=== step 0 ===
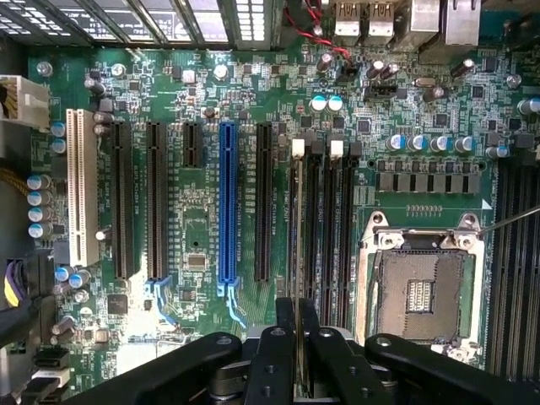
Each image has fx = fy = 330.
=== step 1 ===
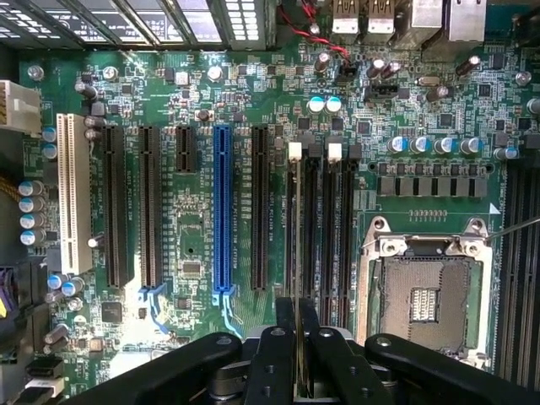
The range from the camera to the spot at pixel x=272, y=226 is 19.0 cm.
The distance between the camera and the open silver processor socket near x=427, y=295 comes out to 19.0 cm.
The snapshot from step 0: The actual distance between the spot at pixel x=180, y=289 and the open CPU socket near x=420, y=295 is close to 14.5 cm.
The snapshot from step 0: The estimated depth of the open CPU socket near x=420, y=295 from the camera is 20.0 cm.
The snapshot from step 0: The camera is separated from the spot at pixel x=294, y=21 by 17.5 cm.
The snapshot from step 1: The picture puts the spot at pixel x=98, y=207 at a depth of 19.1 cm.
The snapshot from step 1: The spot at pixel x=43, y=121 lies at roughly 18.6 cm from the camera.
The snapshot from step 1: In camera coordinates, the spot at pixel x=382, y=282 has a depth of 19.0 cm.
